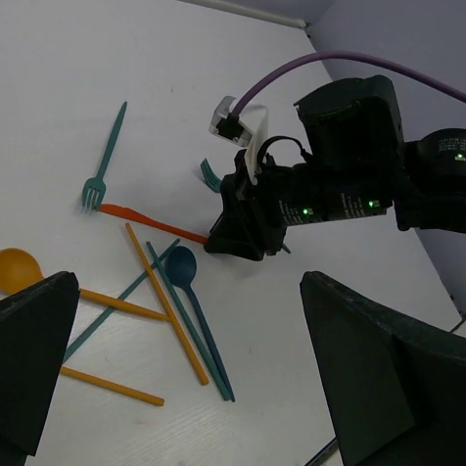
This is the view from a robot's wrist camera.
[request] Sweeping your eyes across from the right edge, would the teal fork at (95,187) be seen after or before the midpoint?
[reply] after
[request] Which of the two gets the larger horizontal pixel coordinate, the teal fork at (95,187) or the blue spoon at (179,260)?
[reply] the blue spoon
